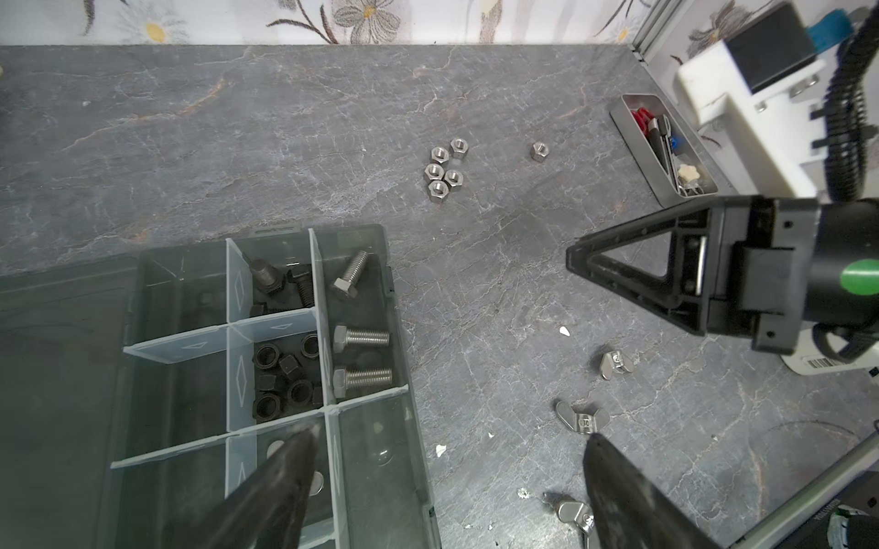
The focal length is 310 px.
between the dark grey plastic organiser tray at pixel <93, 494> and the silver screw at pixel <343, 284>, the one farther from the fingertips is the dark grey plastic organiser tray.
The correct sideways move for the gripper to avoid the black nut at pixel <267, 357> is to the right.
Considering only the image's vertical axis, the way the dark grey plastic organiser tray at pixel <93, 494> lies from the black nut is down.
